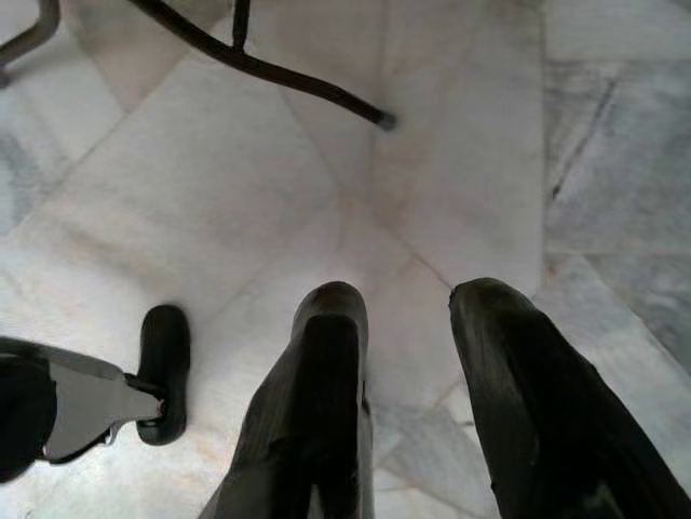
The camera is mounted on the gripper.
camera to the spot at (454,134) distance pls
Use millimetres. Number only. 664
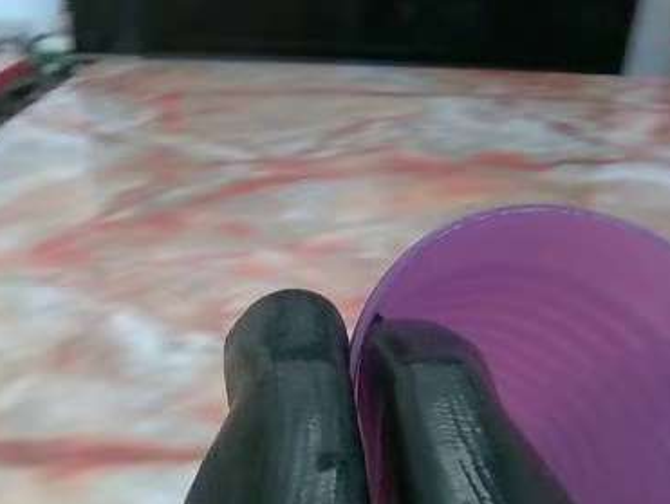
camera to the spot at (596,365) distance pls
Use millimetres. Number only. 127
